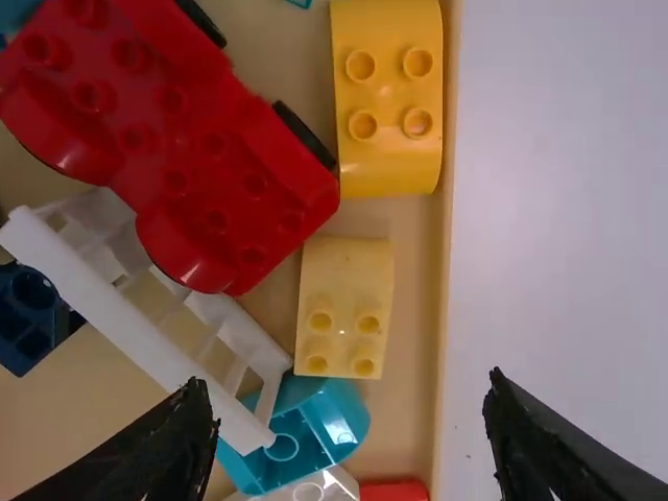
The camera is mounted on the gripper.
Relative to the gripper, the larger curved yellow block at pixel (387, 96) is on the right.
Moving straight along its axis, the tool tip reaches the level of the larger curved yellow block at pixel (387, 96) after 56 mm.
Checking the dark blue block at pixel (28, 318) against the teal block at pixel (340, 418), the one nearer my gripper is the teal block.
